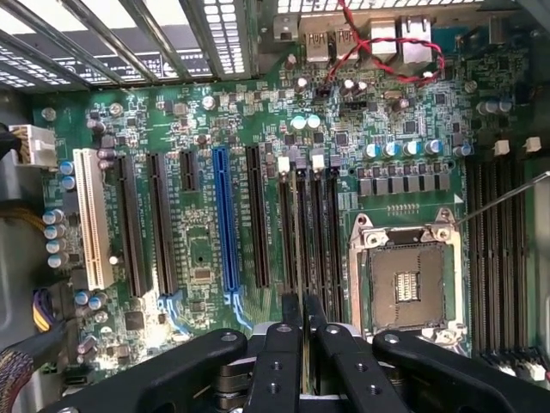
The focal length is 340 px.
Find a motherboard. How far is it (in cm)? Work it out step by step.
Pixel: (210, 200)
Endpoints: (54, 224), (467, 194)
Size in pixels = sqrt((467 - 54)^2 + (224 - 194)^2) = 414 px
Real size ≈ 27.0 cm
Depth = focal length * real size / size in pixels = 340 * 27.0 / 414 = 22.2 cm
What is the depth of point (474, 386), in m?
0.08
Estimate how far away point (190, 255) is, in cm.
22.3
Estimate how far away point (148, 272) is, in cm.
22.1
